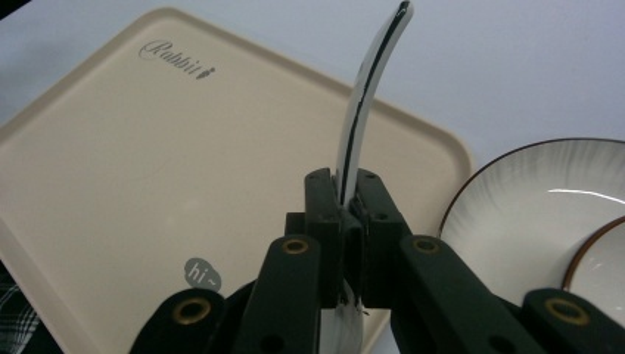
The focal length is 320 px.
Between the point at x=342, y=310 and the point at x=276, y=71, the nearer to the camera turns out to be the point at x=342, y=310.
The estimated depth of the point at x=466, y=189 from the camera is 18.8 centimetres.
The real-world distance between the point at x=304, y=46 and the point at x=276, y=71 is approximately 4.2 centimetres.
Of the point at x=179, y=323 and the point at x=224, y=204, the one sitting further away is the point at x=224, y=204.
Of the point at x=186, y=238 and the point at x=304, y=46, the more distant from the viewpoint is the point at x=304, y=46.
